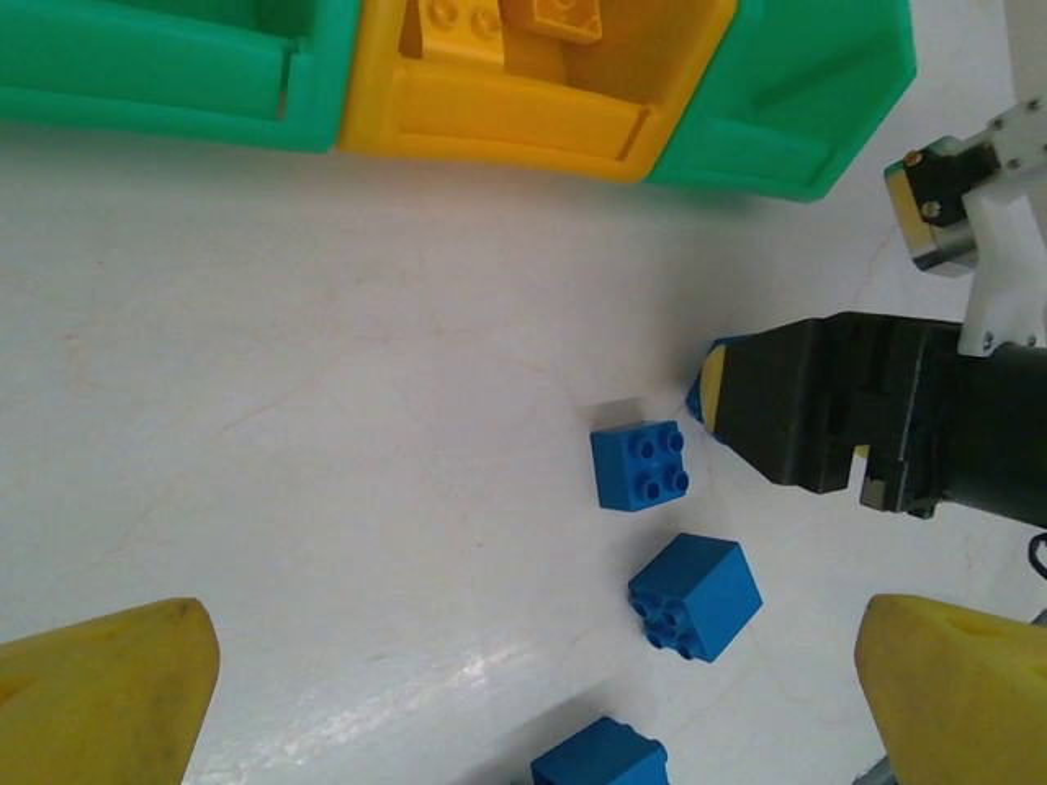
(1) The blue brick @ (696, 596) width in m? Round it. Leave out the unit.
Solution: 0.05
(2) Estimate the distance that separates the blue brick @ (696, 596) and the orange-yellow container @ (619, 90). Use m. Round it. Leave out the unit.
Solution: 0.20
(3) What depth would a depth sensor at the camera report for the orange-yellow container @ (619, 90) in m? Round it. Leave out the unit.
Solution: 0.24
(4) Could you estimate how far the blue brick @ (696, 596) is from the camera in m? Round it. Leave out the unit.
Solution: 0.25
